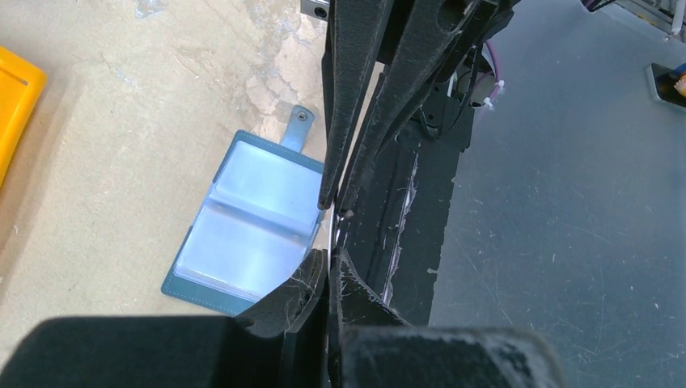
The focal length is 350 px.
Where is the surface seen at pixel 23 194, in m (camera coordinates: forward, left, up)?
(0.266, 0.251, 0.002)

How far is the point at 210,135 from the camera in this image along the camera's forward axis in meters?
0.325

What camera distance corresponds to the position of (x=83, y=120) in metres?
0.294

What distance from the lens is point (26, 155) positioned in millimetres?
273

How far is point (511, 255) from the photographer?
390mm

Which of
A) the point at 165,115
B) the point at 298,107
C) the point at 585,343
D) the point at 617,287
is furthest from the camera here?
the point at 617,287

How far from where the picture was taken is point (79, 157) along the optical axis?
0.935 feet

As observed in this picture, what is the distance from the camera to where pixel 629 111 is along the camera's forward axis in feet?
1.768

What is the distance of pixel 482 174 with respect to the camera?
16.08 inches

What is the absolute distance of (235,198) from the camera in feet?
1.017

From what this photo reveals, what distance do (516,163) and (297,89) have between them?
0.919 ft

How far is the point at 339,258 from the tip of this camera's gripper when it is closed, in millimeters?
23

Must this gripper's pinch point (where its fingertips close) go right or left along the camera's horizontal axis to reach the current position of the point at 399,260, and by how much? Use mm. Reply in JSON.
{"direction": "right", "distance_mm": 58}

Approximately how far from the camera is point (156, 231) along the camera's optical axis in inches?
11.36

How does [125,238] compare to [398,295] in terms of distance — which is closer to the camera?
[125,238]

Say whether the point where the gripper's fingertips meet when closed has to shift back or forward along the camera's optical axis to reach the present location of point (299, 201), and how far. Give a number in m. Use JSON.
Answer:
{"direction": "forward", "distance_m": 0.179}

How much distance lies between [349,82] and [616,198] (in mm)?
515

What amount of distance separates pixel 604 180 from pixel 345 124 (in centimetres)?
50.3

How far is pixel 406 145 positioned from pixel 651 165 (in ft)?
1.366

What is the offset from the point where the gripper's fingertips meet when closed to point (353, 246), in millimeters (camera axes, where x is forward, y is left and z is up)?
(188, -13, -22)

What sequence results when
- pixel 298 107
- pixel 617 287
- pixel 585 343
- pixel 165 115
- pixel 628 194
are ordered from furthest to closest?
pixel 628 194 → pixel 617 287 → pixel 585 343 → pixel 298 107 → pixel 165 115

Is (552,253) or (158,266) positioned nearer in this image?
(158,266)

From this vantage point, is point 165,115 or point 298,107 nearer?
point 165,115

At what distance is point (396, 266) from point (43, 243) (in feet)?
0.956

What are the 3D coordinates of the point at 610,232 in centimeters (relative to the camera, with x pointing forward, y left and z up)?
(45.2, -34.4, -4.6)

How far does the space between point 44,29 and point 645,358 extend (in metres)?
0.719

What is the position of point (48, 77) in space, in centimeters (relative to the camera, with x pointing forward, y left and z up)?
(29.4, 25.7, 10.3)
